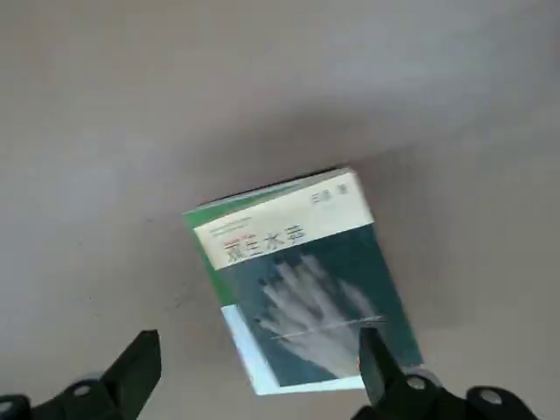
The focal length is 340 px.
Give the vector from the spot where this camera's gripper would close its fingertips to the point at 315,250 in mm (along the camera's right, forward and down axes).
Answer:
(41, 162, -18)

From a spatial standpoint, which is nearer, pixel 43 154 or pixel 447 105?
pixel 447 105

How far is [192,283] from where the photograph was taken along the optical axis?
0.43 metres

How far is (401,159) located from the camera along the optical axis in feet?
1.09

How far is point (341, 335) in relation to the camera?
13.53 inches

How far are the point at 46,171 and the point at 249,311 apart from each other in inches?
12.12

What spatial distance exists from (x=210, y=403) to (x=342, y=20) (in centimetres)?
50.6

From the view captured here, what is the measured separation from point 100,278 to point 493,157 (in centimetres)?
48.5

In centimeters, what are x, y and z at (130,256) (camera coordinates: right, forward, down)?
(-19.3, 43.2, 5.8)

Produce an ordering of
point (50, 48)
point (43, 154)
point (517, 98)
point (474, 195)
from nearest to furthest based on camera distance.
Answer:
point (517, 98) < point (474, 195) < point (50, 48) < point (43, 154)

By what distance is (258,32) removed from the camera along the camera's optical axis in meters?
0.32

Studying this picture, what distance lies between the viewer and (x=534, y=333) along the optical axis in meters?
0.36

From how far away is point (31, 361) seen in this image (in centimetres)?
52.8

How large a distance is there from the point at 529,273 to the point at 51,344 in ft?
2.10

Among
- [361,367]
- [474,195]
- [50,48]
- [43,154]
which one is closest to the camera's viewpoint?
[361,367]

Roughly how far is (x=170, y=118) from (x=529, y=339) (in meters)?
0.46

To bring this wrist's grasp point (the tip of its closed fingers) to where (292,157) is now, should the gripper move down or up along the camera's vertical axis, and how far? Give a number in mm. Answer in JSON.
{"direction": "up", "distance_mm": 111}

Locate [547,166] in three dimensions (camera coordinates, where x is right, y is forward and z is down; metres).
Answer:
(0.246, 0.310, -0.041)

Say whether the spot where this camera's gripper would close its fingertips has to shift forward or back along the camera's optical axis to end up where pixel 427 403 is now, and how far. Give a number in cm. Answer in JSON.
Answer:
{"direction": "back", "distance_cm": 6.8}

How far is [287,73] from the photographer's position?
1.085ft

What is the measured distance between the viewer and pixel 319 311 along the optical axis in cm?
34.1

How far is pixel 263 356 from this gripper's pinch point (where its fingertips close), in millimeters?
247

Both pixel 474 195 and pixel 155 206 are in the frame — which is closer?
pixel 474 195

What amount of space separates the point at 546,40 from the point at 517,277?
0.22 meters

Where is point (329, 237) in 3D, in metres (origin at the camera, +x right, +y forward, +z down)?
(0.044, 0.309, 0.024)

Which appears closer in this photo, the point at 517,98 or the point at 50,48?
the point at 517,98

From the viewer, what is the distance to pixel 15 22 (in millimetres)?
369
